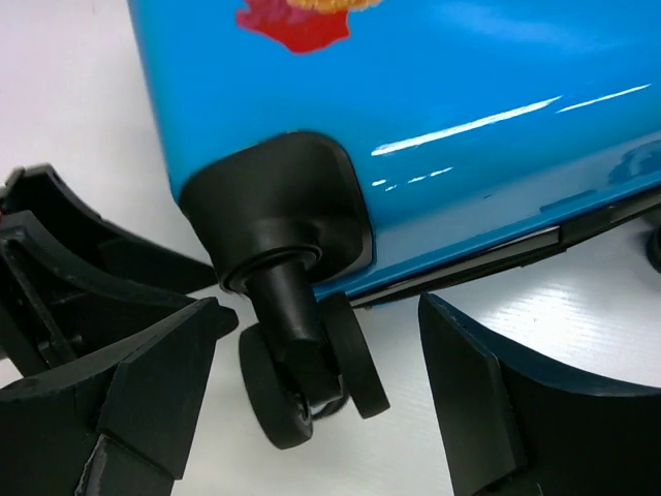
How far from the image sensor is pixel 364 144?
0.529ft

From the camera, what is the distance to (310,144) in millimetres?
160

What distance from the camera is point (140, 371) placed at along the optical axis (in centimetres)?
9.1

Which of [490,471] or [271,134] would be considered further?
[271,134]

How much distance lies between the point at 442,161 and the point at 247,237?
83mm

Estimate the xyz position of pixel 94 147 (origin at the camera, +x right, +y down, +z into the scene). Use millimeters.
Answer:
(-267, -116, 453)

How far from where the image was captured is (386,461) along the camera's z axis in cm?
31.5

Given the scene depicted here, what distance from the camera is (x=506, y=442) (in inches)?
3.00

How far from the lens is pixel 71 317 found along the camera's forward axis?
0.588 ft

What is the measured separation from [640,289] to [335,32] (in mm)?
334

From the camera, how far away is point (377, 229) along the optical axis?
0.578 feet

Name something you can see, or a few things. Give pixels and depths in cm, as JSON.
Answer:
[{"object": "luggage", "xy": [465, 103], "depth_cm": 16.1}]

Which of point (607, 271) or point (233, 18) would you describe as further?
point (607, 271)

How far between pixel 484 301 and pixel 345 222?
0.227 m

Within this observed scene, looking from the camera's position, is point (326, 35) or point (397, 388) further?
point (397, 388)

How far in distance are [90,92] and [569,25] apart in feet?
1.672

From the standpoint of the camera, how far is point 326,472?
0.317 m

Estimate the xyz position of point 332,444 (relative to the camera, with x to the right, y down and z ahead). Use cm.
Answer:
(0.0, 15.4, 32.3)
